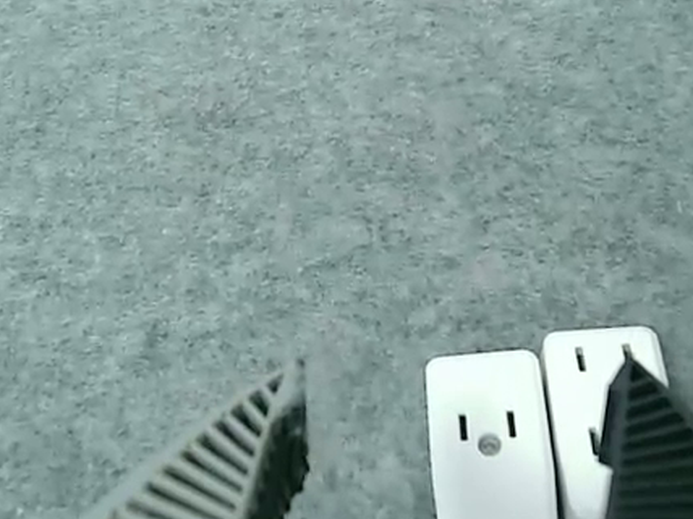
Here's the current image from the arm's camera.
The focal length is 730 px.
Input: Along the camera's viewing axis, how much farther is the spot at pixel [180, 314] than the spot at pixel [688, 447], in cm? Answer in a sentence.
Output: The spot at pixel [180, 314] is 13.5 centimeters farther back.
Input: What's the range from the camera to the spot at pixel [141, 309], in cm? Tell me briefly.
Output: Roughly 23.7 centimeters from the viewpoint.
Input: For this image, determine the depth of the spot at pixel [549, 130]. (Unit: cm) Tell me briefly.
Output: Close to 25.6 centimeters.
